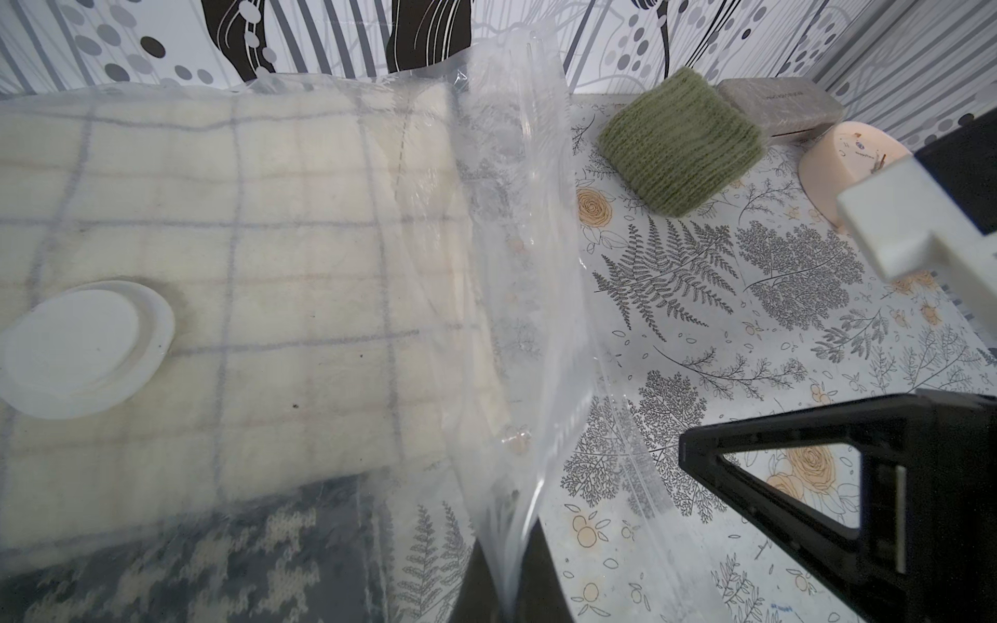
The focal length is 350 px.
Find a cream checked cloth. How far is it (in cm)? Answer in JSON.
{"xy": [282, 211], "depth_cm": 18.6}
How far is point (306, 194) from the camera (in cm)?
19.3
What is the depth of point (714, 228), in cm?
32.2
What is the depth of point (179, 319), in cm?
15.4
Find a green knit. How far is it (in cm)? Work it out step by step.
Location: (680, 144)
Endpoints: (630, 186), (727, 104)
Span in pixels = √((727 - 630)² + (186 - 104)²) = 127 px
Actual span ≈ 11.4 cm
Depth = focal length · actual span / span in pixels = 350 · 11.4 / 127 = 31.4 cm
